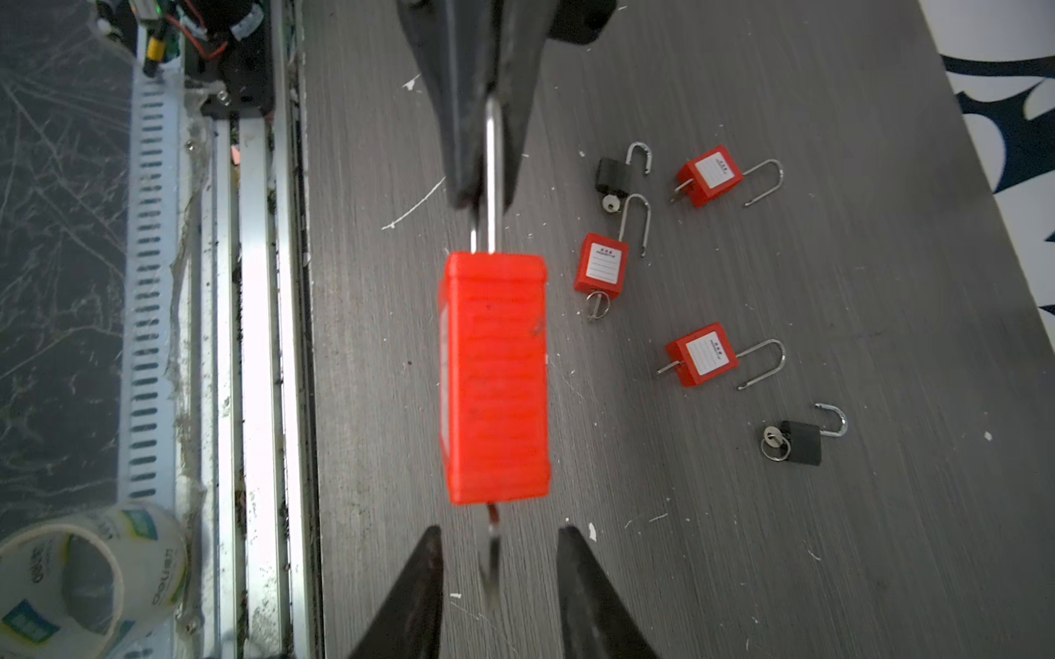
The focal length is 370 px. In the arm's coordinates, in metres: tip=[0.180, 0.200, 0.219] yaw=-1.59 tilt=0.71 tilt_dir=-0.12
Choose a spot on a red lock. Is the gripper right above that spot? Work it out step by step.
Red lock: pixel (602, 257)
Where the gripper would land: (477, 464)
Error right in the picture: about 0.105 m
Error up in the picture: about 0.162 m
Picture right, in the arm's axes = (cos(yaw), sin(yaw)) = (cos(-1.59), sin(-1.59)) = (-0.019, -1.000)
Picture up, in the arm's axes = (-sin(yaw), cos(yaw)) = (1.000, -0.019)
Move = error right * picture right + error up * picture up = 0.105 * (-0.019, -1.000) + 0.162 * (1.000, -0.019) = (0.160, -0.108) m
Target = tip + move = (0.180, 0.200) + (0.160, -0.108) = (0.340, 0.092) m
Distance to move = sqrt(0.160^2 + (-0.108)^2) = 0.193 m
Lined up (within 0.02 m)? 0.193 >= 0.02, so no
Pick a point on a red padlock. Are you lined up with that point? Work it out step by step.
Red padlock: pixel (701, 353)
Where the gripper would land: (477, 464)
Error right in the picture: about 0.187 m
Error up in the picture: about 0.085 m
Picture right, in the arm's axes = (cos(yaw), sin(yaw)) = (cos(-1.59), sin(-1.59)) = (-0.019, -1.000)
Picture up, in the arm's axes = (-sin(yaw), cos(yaw)) = (1.000, -0.019)
Move = error right * picture right + error up * picture up = 0.187 * (-0.019, -1.000) + 0.085 * (1.000, -0.019) = (0.081, -0.189) m
Target = tip + move = (0.180, 0.200) + (0.081, -0.189) = (0.261, 0.011) m
Distance to move = sqrt(0.081^2 + (-0.189)^2) = 0.206 m
Lined up (within 0.02 m)? 0.206 >= 0.02, so no
